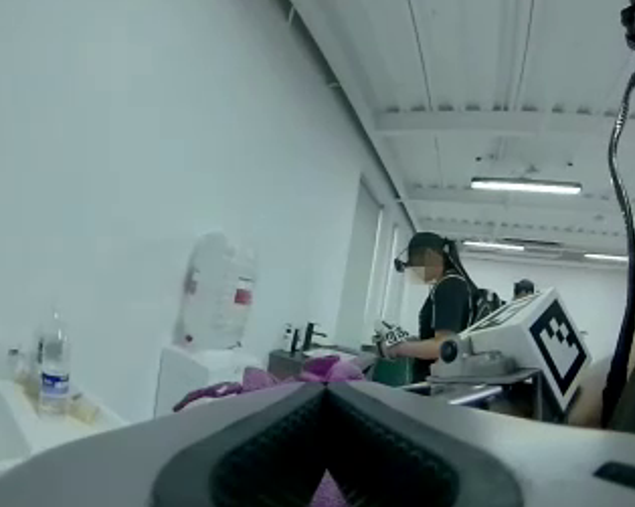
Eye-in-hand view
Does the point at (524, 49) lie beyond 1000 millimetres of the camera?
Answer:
yes
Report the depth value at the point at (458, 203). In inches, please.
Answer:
Maybe 156.5 inches.
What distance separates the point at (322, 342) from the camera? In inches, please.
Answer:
Maybe 90.1 inches.
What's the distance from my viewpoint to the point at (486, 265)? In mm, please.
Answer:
4795 millimetres.
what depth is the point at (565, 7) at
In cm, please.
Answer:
Estimated at 115.4 centimetres.
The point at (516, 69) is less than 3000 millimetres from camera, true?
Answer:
yes
